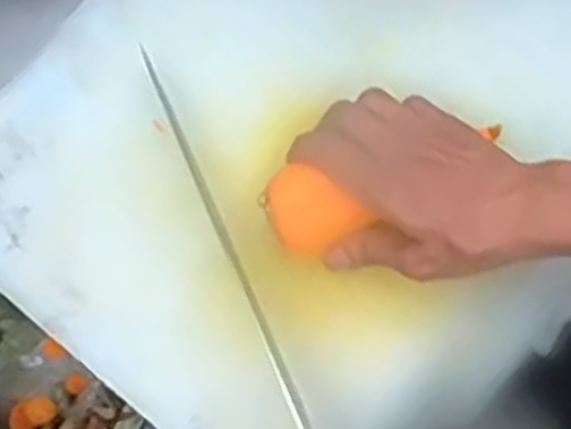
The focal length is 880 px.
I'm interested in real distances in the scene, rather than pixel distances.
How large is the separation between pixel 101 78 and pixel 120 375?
0.585 ft

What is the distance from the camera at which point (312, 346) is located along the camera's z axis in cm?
51.2

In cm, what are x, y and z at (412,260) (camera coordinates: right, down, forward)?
(6.9, 2.5, 46.9)

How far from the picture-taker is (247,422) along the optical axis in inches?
19.89

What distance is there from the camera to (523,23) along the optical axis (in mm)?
535

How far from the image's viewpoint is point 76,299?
0.527m

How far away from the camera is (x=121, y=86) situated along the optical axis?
0.547 meters

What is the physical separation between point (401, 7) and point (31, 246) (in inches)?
10.50

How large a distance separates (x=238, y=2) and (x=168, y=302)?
0.190 meters

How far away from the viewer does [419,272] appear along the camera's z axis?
1.547ft

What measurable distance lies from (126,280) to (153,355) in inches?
1.83

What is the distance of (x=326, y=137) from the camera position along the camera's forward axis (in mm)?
493

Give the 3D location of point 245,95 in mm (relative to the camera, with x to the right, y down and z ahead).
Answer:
(-23, -71, 535)

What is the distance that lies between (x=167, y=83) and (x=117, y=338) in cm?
15.5

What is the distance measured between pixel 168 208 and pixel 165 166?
0.085ft

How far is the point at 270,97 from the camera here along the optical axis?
0.529 metres

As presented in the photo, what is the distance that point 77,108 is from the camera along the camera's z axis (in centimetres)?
55.0

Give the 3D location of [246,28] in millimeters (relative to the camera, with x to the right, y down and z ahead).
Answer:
(-24, -116, 553)
